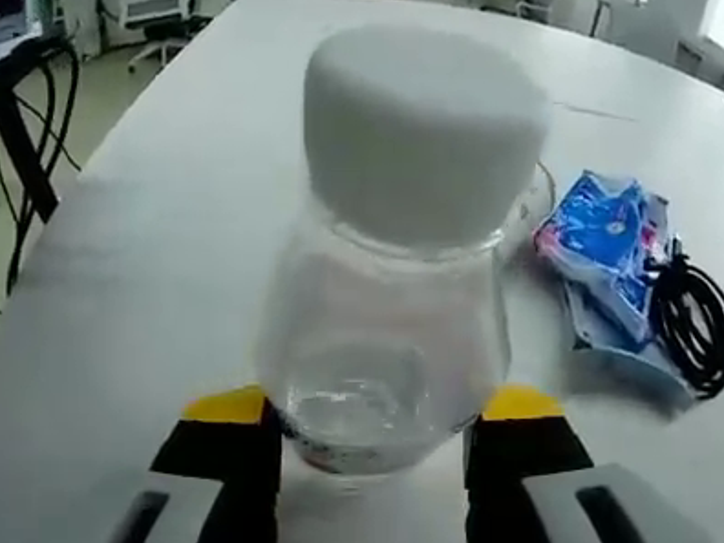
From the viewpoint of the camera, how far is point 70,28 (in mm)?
1869

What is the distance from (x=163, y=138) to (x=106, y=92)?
2.41m

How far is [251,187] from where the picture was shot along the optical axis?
29.3 centimetres

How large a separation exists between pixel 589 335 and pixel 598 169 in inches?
9.89

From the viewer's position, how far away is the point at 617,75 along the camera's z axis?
0.63 metres

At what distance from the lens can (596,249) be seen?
236mm

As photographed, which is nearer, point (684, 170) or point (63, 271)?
point (63, 271)

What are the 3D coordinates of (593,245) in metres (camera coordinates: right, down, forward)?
(0.163, -0.013, 0.238)

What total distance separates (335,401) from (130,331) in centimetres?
18.3

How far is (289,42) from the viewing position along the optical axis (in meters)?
0.51

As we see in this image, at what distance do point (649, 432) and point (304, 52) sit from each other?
1.913 ft

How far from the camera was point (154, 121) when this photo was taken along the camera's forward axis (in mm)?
348

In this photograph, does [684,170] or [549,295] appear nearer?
[549,295]

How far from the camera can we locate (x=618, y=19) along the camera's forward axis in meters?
1.28

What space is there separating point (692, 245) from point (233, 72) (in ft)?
1.90

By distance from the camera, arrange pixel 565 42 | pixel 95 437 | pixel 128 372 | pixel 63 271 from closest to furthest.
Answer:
pixel 95 437, pixel 128 372, pixel 63 271, pixel 565 42

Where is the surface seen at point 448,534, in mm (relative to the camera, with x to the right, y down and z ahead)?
(40, 129, 152)

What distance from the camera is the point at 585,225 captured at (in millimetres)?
255

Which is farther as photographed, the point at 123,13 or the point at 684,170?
the point at 123,13

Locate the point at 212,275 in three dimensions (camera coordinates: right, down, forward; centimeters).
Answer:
(-9.6, 0.4, 23.7)

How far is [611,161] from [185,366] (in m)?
0.46

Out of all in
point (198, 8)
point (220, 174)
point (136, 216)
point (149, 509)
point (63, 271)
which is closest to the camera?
point (149, 509)

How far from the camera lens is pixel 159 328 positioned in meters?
0.21
